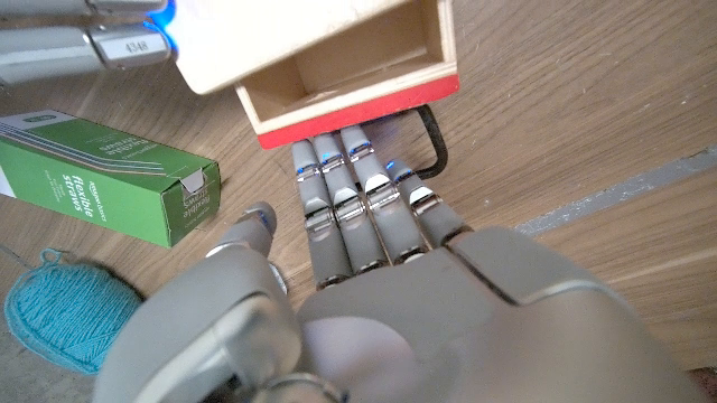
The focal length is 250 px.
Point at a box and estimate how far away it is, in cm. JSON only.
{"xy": [81, 168], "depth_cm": 21.9}
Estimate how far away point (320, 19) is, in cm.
12.4
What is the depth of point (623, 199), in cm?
22.5
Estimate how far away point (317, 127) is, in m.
0.142
